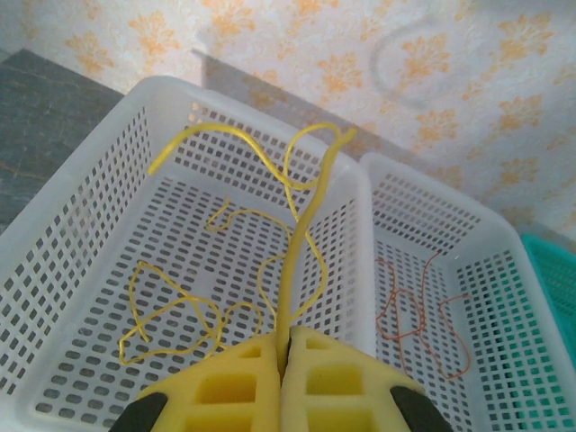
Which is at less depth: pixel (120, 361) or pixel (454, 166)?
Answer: pixel (120, 361)
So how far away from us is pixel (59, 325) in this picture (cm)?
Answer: 27.6 centimetres
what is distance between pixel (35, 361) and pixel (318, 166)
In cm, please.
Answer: 31.6 centimetres
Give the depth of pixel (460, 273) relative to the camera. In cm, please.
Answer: 52.4 centimetres
